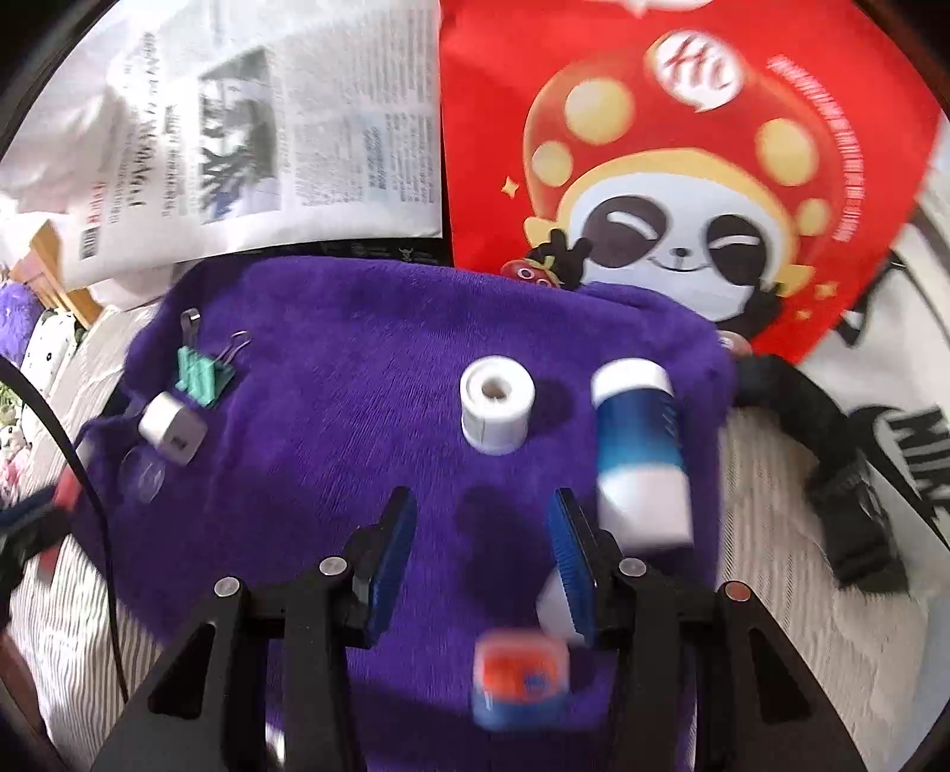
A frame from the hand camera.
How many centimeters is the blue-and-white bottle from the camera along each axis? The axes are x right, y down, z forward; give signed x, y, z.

(5.7, 1.7, 12.4)

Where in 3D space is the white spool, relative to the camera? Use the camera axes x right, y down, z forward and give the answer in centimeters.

(0.6, 0.0, 13.8)

